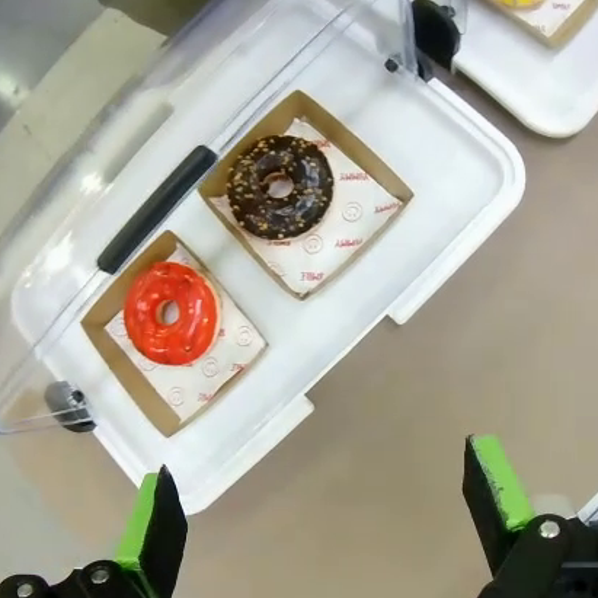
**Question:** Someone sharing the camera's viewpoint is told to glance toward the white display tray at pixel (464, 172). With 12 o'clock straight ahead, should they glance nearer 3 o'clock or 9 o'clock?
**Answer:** 3 o'clock

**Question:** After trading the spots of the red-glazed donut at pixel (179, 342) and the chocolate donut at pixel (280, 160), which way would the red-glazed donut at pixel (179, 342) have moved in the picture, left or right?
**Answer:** Right

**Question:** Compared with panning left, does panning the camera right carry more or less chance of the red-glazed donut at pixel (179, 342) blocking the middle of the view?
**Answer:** Less

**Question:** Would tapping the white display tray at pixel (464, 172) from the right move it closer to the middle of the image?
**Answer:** Yes

